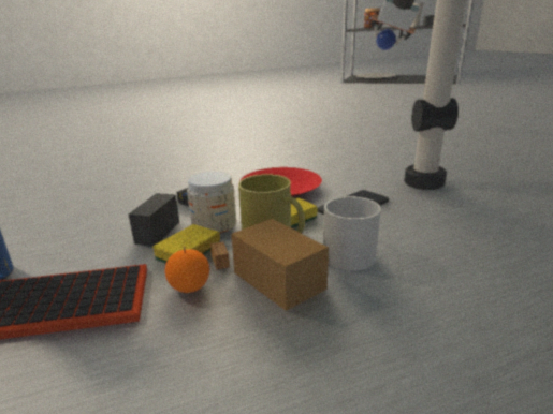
Operator: Is the spot at pixel x=232, y=97 at a shallower depth than the mug located at x=351, y=233? Reply YES or NO.
Robot: NO.
Operator: Depth reading at the block located at x=220, y=255? I need it in cm. Number only.
Robot: 63.4
Operator: Camera-to-sponge located at x=188, y=239 range? I need it in cm. Number only.
Robot: 68.2
